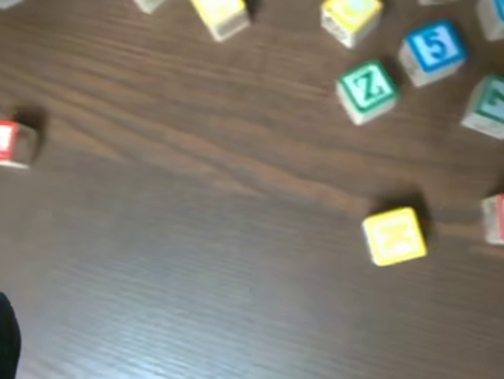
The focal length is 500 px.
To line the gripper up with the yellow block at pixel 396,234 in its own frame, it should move 9.0 cm to the right and 11.2 cm down.
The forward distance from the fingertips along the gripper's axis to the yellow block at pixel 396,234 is 18.6 cm.
